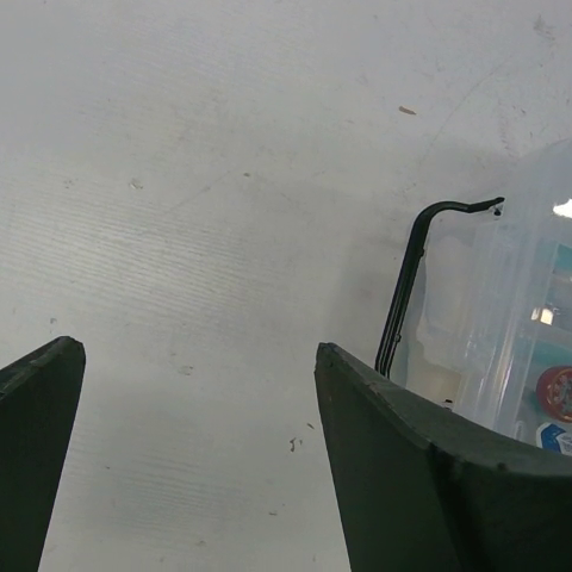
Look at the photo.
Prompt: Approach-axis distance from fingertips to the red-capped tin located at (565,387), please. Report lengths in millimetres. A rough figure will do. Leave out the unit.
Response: 35

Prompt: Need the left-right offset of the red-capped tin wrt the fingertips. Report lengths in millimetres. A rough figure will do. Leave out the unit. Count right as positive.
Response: +166

